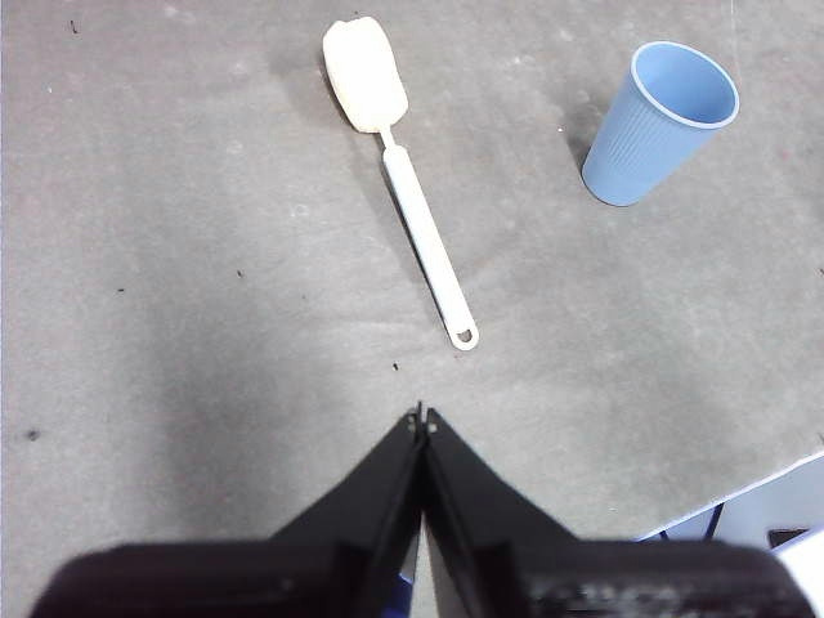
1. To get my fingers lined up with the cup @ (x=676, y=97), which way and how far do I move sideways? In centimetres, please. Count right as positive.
+19.5
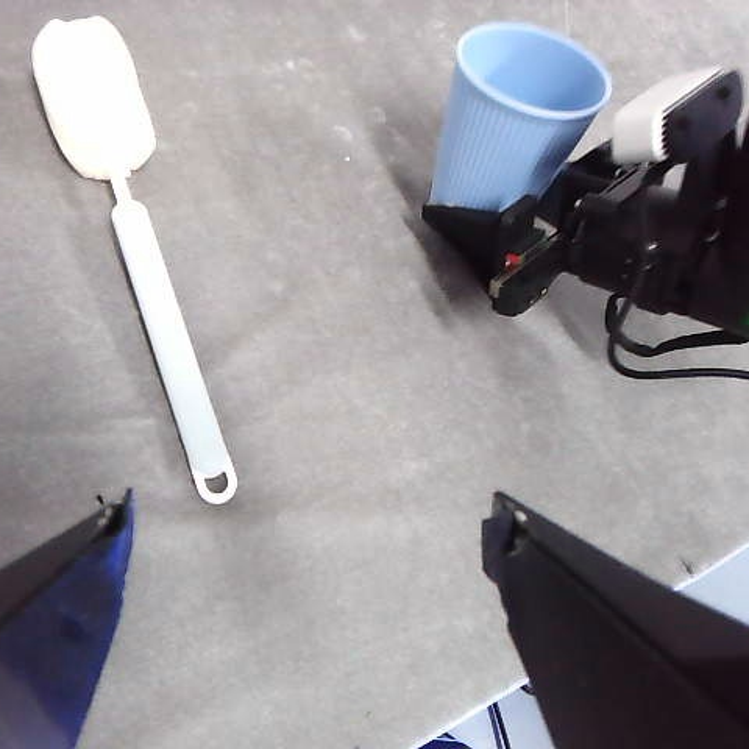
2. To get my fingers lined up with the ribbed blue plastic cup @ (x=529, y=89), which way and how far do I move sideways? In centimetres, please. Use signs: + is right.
+12.0
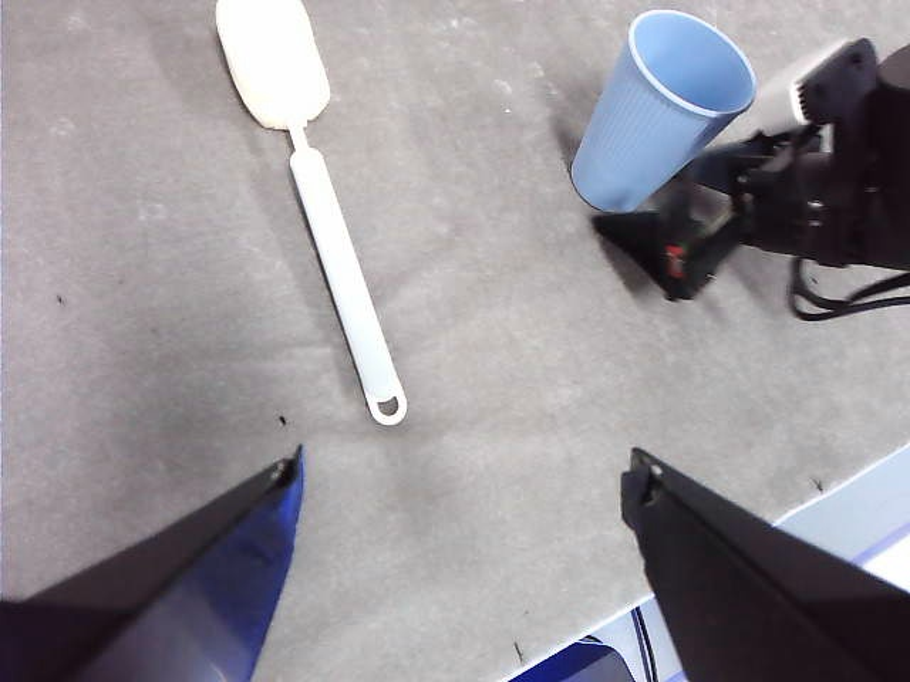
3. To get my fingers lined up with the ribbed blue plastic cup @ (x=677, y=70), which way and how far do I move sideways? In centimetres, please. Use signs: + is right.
+12.7
